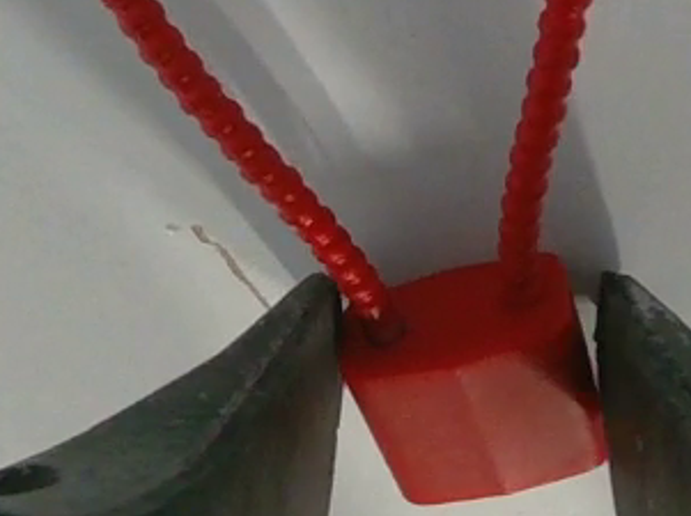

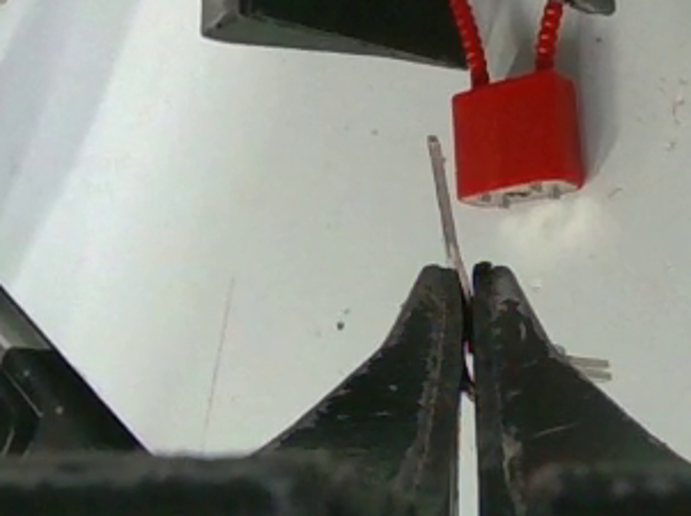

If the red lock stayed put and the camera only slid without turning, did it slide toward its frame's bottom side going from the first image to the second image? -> yes
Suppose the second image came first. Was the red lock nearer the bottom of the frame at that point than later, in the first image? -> no
